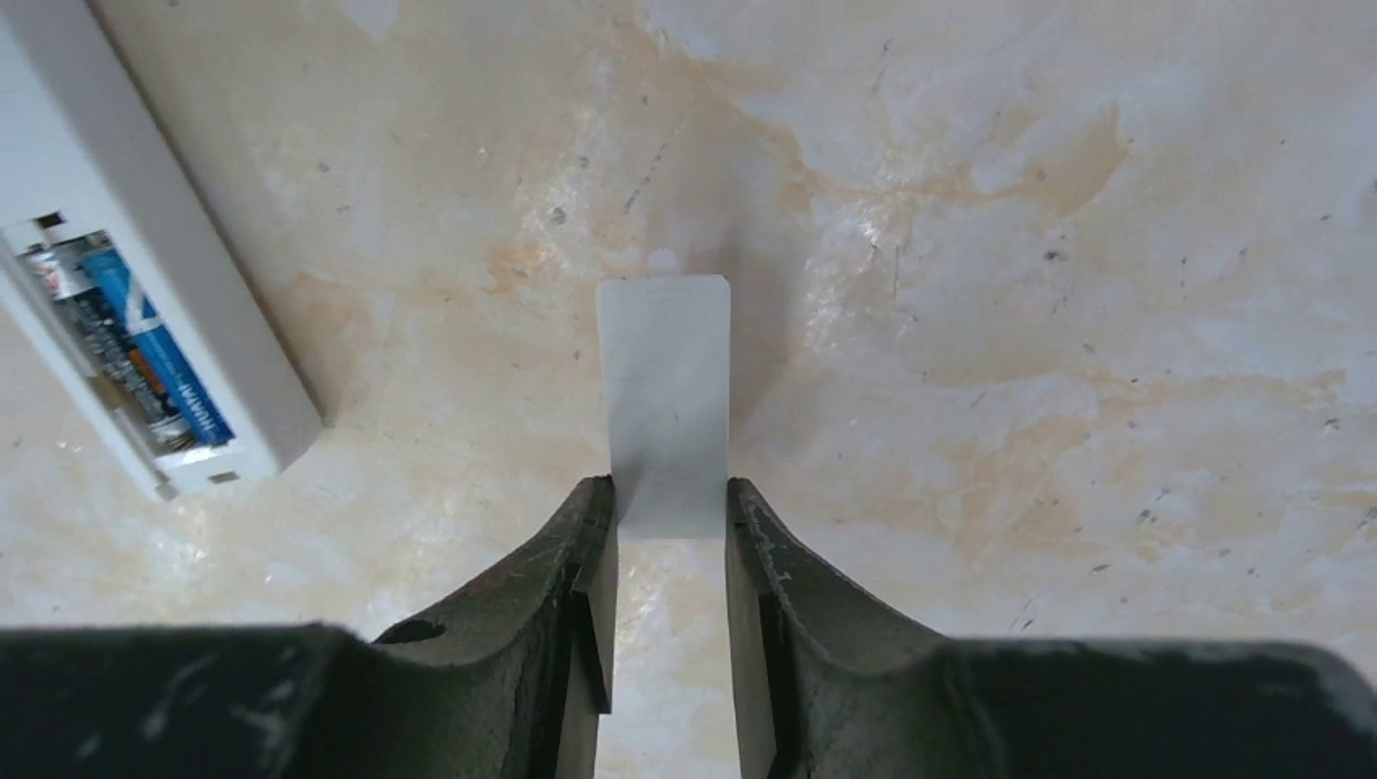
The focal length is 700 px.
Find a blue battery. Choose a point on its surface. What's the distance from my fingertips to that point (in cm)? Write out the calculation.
Where the fingertips would meet: at (670, 491), depth ≈ 14.9 cm
Blue battery: at (107, 268), depth ≈ 13.0 cm
Forward = object depth - fingertip depth = 13.0 - 14.9 = -1.9 cm
Right of the fingertips ≈ -10.5 cm
Down from the fingertips ≈ -4.4 cm
Straight-line distance = √(forward² + right² + down²) = √((-1.9)² + (-10.5)² + (-4.4)²) = 11.5 cm
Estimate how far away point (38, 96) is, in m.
0.116
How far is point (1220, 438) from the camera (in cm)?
15.8
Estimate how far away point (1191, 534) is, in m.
0.171
